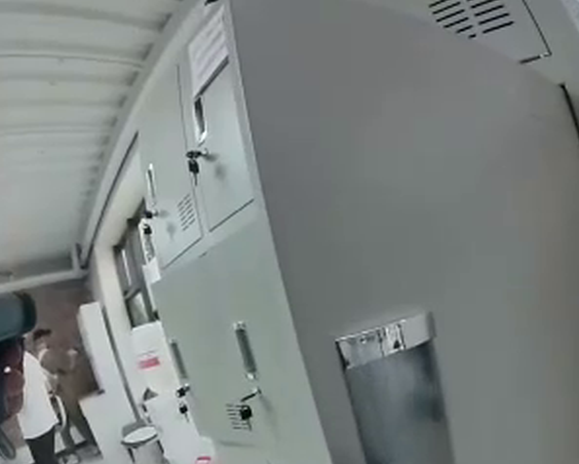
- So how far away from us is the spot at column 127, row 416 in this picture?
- 306 centimetres
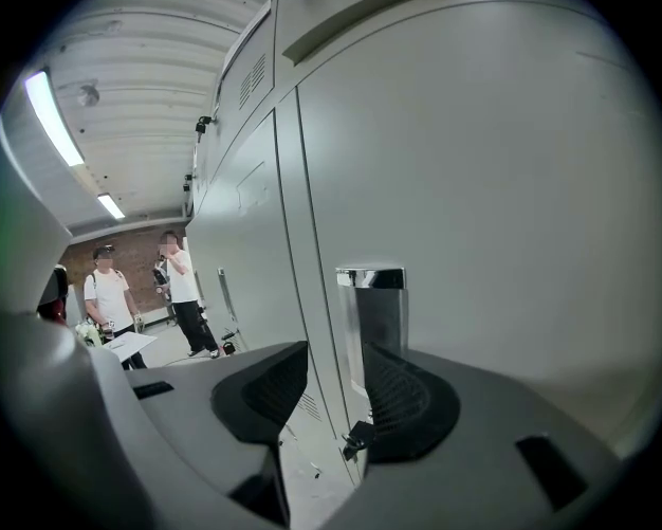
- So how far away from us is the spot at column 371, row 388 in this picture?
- 9 centimetres
